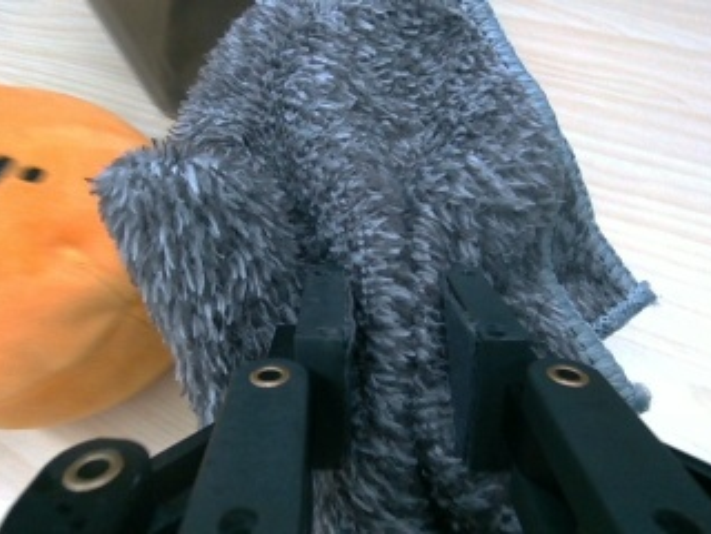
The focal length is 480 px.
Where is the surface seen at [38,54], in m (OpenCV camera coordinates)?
(-0.244, -0.164, 0.365)

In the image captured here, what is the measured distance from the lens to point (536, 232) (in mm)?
121

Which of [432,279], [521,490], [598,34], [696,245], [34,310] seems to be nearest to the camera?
[521,490]

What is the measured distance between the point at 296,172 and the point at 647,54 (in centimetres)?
29.1

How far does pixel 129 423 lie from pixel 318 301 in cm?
15.4

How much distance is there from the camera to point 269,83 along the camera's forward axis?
0.407 feet

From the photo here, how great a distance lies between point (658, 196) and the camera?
0.786ft

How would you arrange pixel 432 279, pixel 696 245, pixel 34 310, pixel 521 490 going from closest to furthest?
pixel 521 490 → pixel 432 279 → pixel 34 310 → pixel 696 245

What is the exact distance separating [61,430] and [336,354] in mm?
183

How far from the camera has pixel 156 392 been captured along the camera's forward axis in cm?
20.6

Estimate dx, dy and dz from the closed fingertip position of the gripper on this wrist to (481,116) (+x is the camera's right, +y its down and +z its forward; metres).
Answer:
(0.026, -0.046, 0.016)

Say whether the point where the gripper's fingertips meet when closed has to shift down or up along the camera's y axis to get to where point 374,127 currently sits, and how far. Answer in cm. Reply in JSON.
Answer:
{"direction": "up", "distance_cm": 4.2}

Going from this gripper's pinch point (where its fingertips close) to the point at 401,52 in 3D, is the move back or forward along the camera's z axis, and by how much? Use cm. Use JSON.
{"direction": "forward", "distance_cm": 2.7}

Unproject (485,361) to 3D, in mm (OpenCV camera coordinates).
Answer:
(20, 15, 76)

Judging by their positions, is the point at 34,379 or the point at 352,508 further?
the point at 34,379

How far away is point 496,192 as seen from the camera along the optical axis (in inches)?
4.49

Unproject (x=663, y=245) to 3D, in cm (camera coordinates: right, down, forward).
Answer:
(14.2, -1.0, 22.4)

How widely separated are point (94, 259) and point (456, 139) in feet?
0.371

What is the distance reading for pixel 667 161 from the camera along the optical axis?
0.251 m

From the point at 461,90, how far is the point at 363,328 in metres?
0.078

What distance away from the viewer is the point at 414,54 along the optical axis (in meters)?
0.139

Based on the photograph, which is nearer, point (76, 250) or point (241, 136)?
point (241, 136)

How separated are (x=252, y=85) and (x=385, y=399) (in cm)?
8.5

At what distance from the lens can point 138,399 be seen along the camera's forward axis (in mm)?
205

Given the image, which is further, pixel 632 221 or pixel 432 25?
pixel 632 221

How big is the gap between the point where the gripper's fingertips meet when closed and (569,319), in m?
0.046

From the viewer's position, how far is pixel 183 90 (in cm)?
28.2
